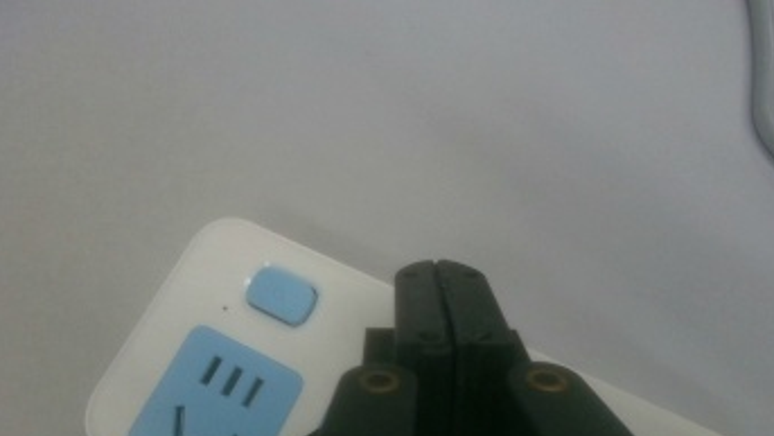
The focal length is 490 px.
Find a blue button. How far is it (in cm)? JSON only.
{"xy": [283, 294], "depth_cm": 13.1}
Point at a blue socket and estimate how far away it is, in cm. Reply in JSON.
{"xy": [213, 396], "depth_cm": 12.3}
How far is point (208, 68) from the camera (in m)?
0.193
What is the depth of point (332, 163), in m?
0.178
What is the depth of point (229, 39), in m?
0.197
